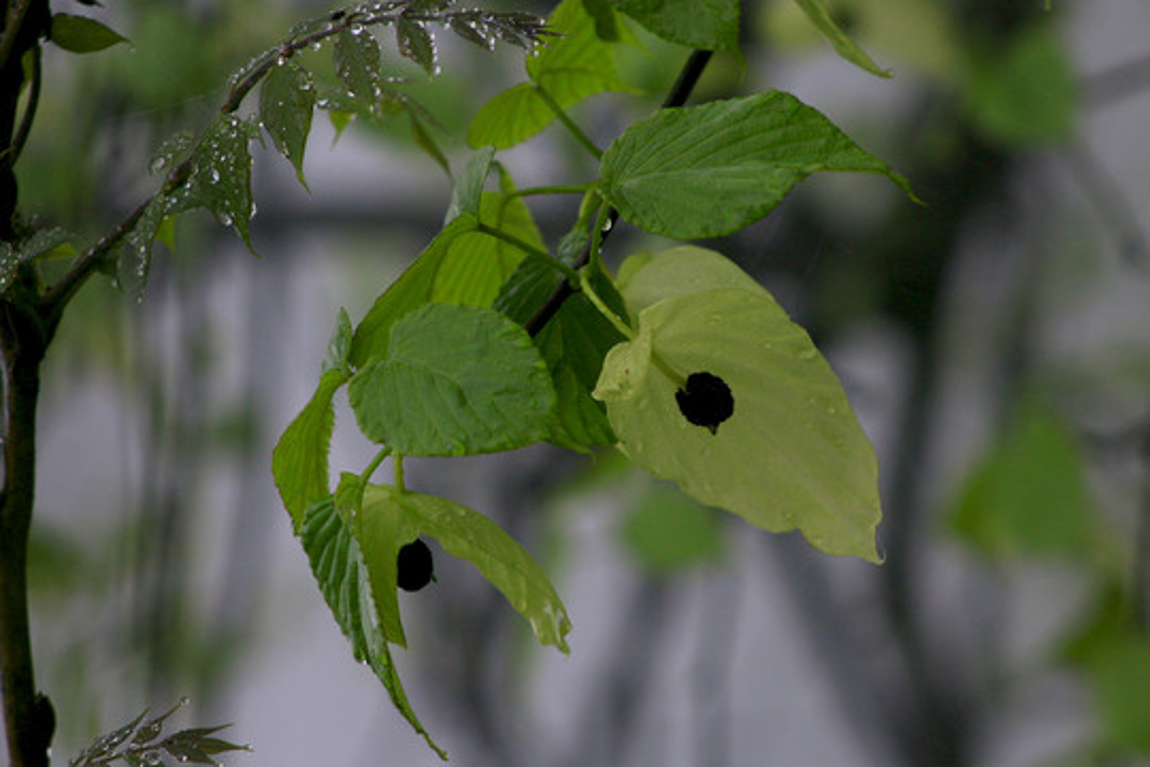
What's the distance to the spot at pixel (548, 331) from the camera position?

50.4 cm

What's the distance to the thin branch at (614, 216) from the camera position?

56.7 cm

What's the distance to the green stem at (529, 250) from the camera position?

49.9 cm

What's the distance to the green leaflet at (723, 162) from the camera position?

44.6 cm

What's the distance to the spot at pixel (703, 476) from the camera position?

49.9 cm

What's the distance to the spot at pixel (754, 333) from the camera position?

48.1 cm

